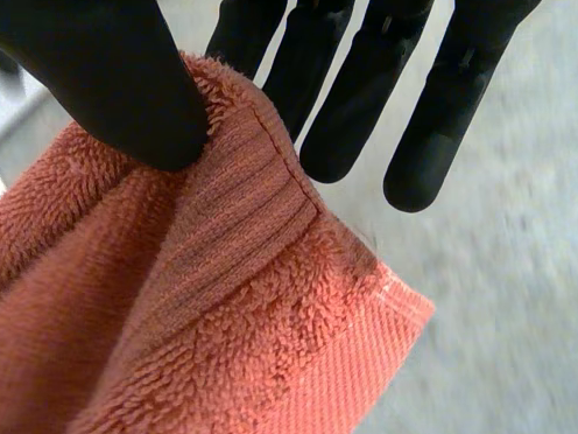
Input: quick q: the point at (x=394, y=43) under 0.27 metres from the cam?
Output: yes
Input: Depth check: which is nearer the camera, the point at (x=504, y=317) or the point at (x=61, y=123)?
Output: the point at (x=504, y=317)
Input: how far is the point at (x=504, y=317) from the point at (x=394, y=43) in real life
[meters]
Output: about 0.519 metres
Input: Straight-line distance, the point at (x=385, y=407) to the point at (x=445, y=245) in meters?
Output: about 0.215 metres
